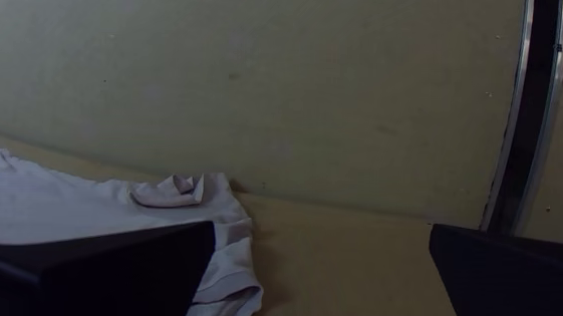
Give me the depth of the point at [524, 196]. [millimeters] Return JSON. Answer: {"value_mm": 540}
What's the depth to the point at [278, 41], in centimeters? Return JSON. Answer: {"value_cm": 53.3}
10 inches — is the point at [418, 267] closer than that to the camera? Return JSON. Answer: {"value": false}
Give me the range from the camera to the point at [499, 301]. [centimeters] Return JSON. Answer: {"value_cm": 6.3}
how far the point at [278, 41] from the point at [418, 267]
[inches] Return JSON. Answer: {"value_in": 15.6}
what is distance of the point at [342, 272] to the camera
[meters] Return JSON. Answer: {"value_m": 0.371}
